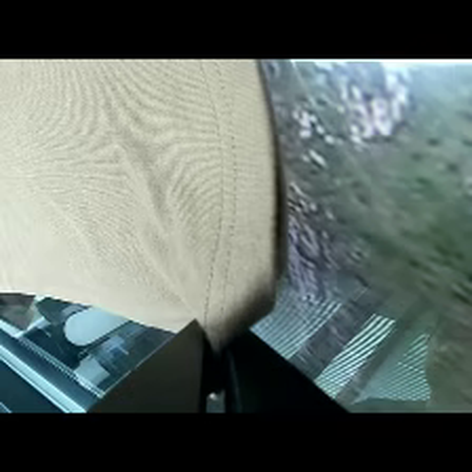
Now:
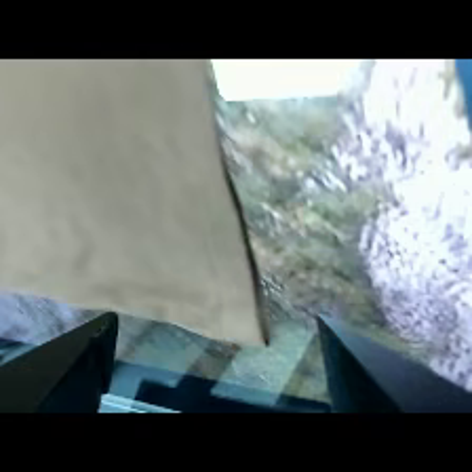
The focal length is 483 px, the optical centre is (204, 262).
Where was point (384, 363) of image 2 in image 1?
on the gripper
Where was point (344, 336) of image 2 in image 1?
on the gripper
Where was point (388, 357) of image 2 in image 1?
on the gripper
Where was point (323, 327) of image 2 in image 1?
on the gripper
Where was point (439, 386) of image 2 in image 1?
on the gripper
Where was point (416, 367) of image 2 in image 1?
on the gripper
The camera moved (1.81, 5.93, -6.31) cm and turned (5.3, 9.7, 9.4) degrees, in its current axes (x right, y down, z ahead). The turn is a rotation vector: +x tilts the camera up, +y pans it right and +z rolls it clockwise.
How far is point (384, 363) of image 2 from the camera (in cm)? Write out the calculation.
Same point in image 1: it moves with the camera, so can't triangulate
Depth by eye: about 13.6 cm
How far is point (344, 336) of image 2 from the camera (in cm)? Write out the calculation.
Same point in image 1: it moves with the camera, so can't triangulate
Depth by eye: about 16.0 cm
